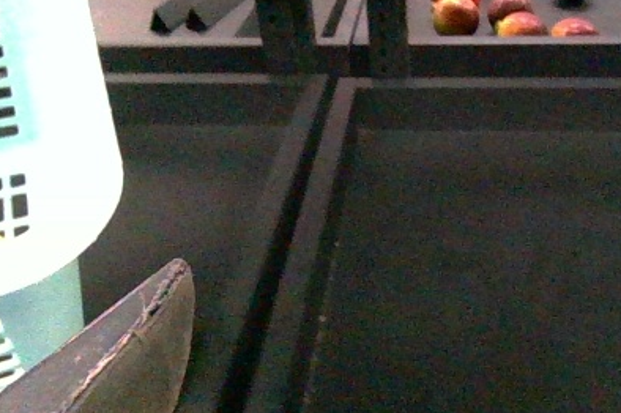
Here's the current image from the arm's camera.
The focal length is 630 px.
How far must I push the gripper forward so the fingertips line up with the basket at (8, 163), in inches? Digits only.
10.4
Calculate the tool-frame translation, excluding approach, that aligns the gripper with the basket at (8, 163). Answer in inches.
10.2 to the left / 5.5 down
